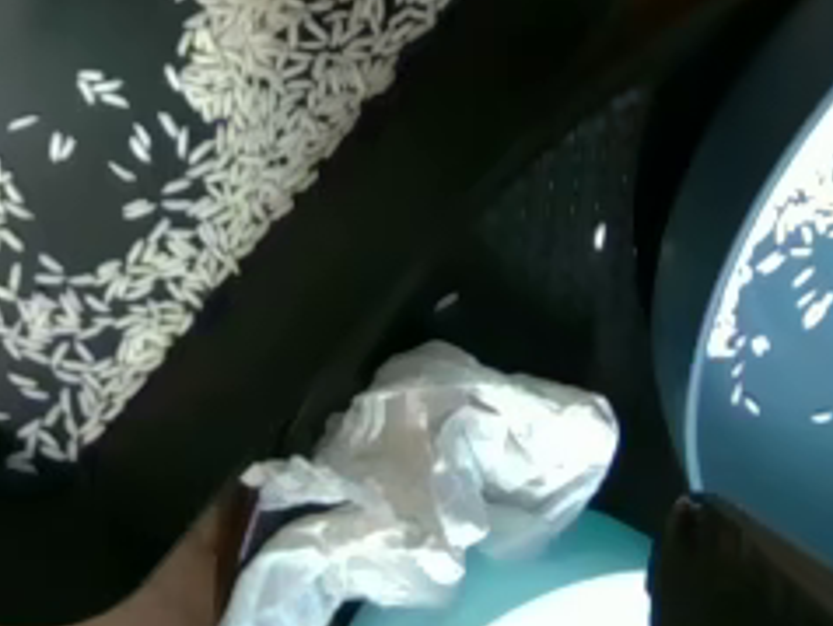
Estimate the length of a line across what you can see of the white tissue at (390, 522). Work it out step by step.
Real span ≈ 4.5 cm
Endpoints: (335, 424), (436, 604)
Span in the image = sqrt((436 - 335)^2 + (604 - 424)^2) = 206 px
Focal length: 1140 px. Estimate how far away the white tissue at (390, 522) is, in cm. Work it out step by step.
Depth = focal length * real span / span in the image = 1140 * 4.5 / 206 = 24.9 cm
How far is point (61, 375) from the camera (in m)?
0.25
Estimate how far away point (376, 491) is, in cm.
24.3
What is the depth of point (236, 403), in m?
0.24
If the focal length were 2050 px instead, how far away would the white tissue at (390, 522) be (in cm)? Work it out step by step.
Depth = focal length * real span / span in the image = 2050 * 4.5 / 206 = 44.8 cm
